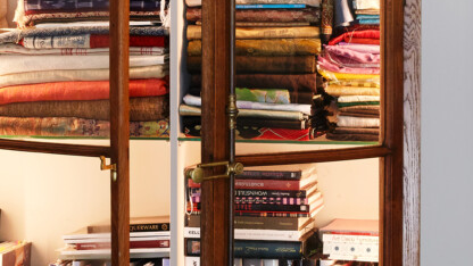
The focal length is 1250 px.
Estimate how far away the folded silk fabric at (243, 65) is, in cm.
322.1
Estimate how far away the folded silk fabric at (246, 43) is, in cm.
321.7
